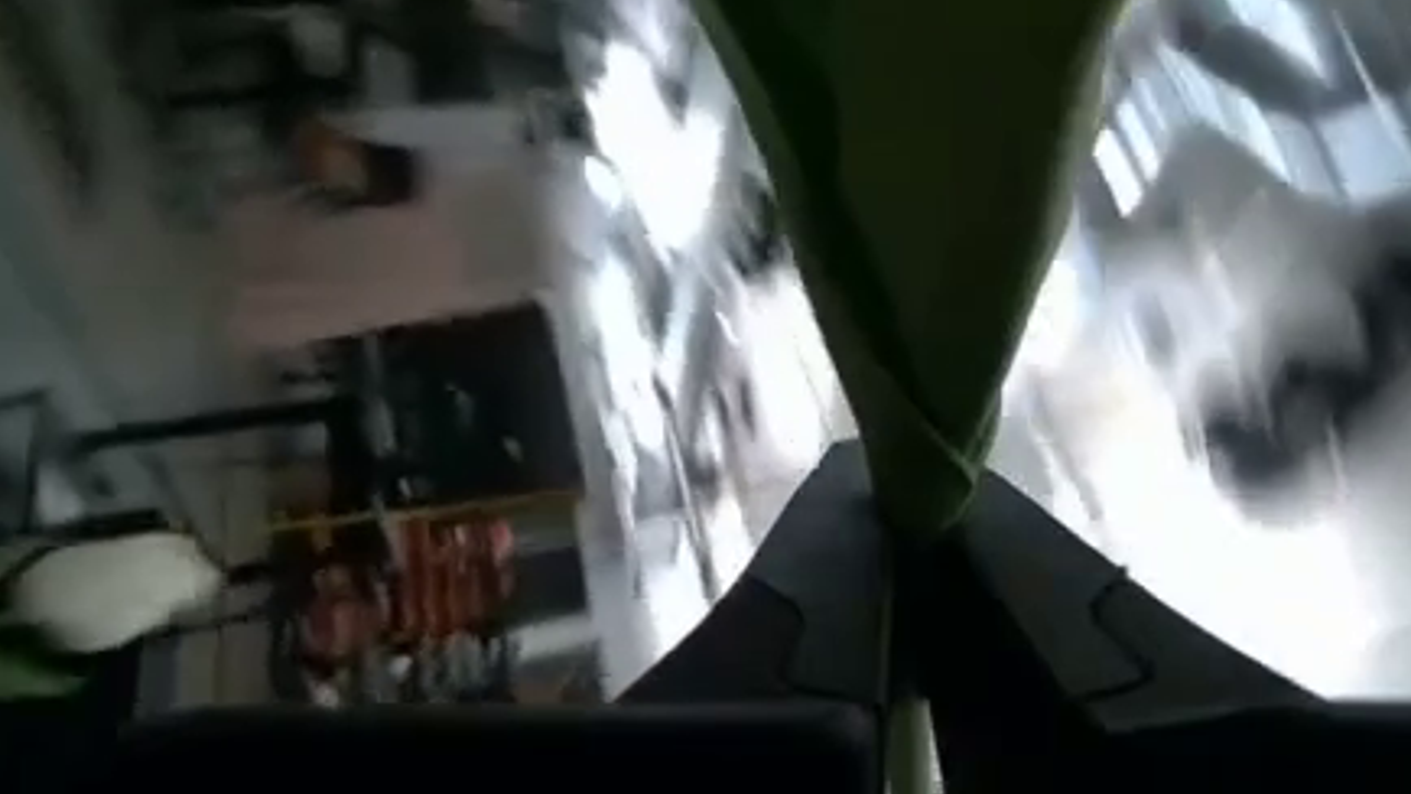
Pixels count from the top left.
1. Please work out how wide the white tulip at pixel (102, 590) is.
It measures about 32 millimetres.
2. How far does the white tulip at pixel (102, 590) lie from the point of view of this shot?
I'd say 321 millimetres.
